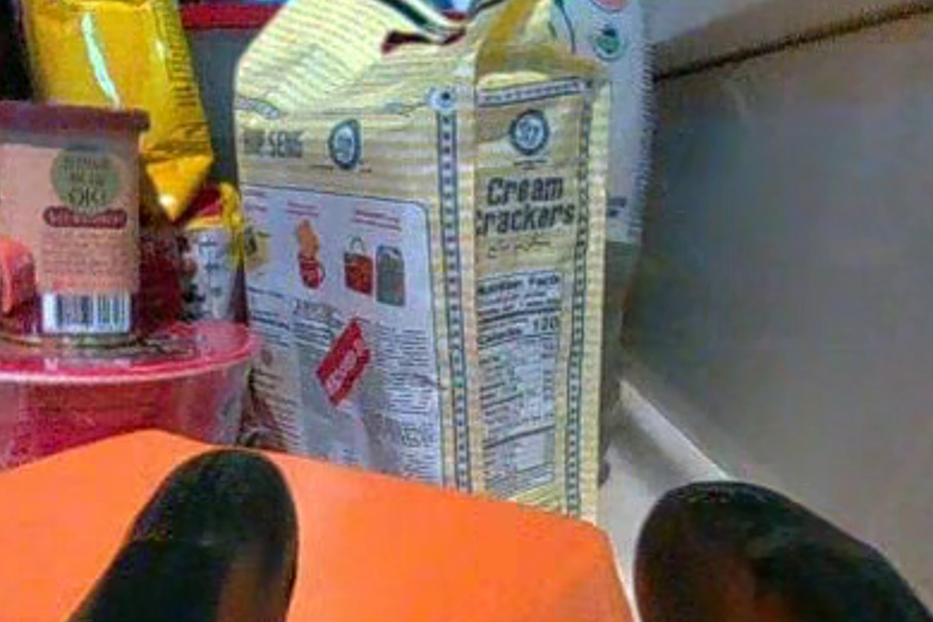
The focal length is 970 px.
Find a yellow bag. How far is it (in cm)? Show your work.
Position in the image: (106, 44)
Edge pixels: (30, 69), (183, 32)
Apparent size = √((183 - 30)² + (69 - 32)²) = 157 px
Real size ≈ 6.6 cm
Distance from the camera = focal length × real size / apparent size = 970 × 6.6 / 157 = 40.8 cm
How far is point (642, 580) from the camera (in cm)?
10.6
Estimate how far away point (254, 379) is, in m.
0.421
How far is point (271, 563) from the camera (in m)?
0.091
